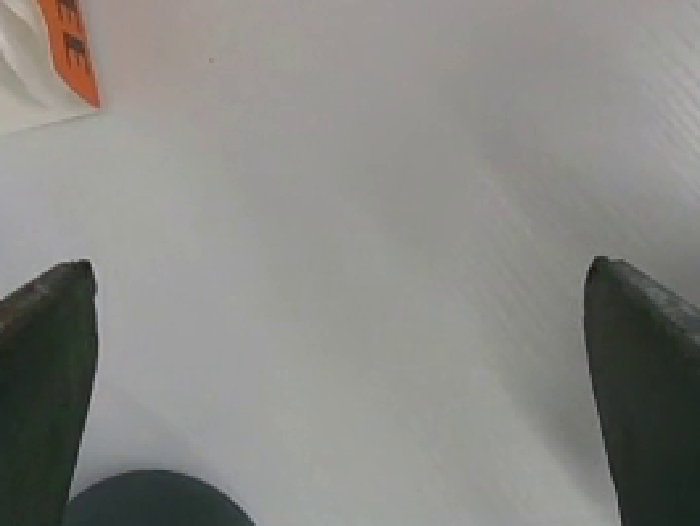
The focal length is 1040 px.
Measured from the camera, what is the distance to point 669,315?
0.389 feet

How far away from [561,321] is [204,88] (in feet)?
0.498

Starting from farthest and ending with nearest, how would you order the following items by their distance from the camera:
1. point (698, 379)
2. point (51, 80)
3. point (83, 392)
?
point (51, 80) > point (83, 392) > point (698, 379)

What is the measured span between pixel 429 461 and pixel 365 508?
0.092 feet

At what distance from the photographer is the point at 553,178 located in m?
0.363

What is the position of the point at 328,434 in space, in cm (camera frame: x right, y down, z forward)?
(-0.8, 6.0, 37.4)

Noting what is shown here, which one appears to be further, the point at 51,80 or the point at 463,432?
the point at 463,432

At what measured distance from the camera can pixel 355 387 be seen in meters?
0.372

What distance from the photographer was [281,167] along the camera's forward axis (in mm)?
371

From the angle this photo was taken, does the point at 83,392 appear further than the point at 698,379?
Yes

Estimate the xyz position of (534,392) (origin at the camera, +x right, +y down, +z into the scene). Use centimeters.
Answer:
(6.5, 4.4, 36.7)

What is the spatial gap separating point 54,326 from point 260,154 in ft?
0.810

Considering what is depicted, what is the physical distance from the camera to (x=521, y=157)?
363mm

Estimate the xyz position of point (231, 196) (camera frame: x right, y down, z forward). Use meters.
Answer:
(-0.043, -0.024, 0.372)

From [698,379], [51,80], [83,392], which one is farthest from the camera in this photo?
[51,80]

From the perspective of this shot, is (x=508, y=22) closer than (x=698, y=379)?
No

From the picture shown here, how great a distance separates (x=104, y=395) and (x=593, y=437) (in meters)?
0.174

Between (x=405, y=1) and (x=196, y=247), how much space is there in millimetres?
116

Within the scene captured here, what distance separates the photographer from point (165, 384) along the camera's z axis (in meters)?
0.378

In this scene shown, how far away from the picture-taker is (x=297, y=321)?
0.373m

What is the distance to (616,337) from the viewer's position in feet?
0.447

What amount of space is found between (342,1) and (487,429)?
160mm

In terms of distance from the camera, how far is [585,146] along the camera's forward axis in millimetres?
361
